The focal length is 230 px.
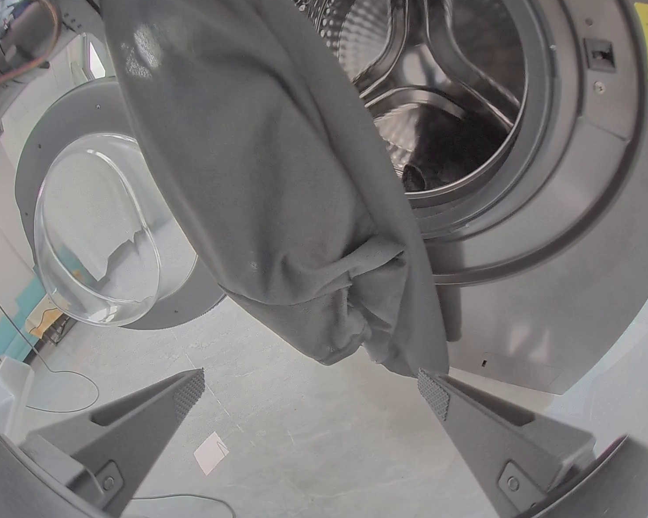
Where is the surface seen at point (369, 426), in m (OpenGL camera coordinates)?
(0.087, -0.307, -0.360)

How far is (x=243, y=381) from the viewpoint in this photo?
1.721 feet

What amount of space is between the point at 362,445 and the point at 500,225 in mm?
404

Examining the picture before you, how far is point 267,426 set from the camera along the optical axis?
0.416 metres

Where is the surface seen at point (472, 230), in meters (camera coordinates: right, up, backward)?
(0.142, 0.027, -0.198)

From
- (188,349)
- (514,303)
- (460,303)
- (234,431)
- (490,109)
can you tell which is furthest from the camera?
(188,349)

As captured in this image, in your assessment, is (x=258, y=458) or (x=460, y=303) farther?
(x=258, y=458)

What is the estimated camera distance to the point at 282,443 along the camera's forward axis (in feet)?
1.242

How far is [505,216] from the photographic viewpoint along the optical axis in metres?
0.170

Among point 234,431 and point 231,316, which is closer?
point 234,431

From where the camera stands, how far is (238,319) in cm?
71.7

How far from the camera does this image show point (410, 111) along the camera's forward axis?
0.399 m

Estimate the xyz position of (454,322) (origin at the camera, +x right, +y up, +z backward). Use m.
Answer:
(0.183, -0.088, -0.293)

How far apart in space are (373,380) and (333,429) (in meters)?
0.123

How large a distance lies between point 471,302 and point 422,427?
0.818ft

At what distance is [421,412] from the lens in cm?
34.8

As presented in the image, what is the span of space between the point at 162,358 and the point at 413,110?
106.6cm

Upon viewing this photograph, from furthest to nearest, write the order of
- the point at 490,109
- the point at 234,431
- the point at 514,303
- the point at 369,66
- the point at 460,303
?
the point at 234,431, the point at 369,66, the point at 490,109, the point at 460,303, the point at 514,303

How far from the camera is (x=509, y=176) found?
0.479ft

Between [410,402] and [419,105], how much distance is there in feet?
1.844

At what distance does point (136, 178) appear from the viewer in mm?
237

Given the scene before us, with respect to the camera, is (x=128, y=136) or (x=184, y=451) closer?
(x=128, y=136)

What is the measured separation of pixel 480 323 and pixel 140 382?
1.029 metres
